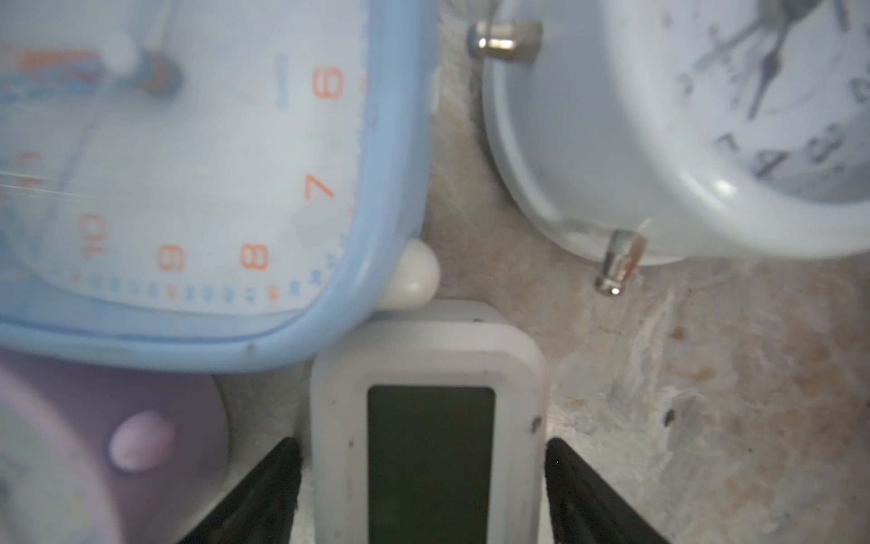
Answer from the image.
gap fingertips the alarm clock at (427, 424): 33 mm
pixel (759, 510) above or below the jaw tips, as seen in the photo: below
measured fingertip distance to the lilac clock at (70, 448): 81 mm
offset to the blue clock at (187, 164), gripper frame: 42 mm to the left, then 80 mm up, then 6 mm back
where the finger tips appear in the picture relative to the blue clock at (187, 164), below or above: below
